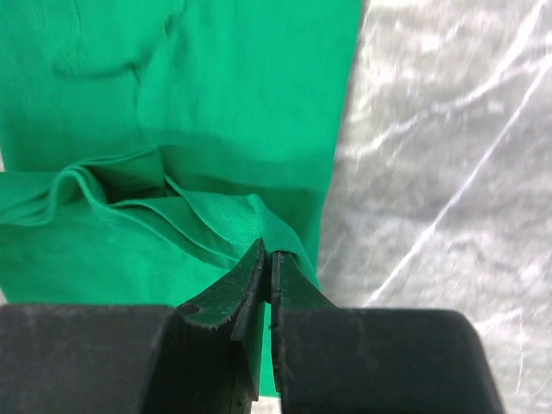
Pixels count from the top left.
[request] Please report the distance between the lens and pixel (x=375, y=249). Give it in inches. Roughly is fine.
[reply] around 9 in
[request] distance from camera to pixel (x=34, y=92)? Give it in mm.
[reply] around 212 mm
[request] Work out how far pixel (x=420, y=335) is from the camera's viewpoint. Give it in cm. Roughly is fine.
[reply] around 3 cm
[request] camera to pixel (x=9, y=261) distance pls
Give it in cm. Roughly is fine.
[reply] around 23 cm
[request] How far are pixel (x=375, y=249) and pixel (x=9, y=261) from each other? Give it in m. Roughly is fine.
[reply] around 0.25 m
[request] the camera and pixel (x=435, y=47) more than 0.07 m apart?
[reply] yes
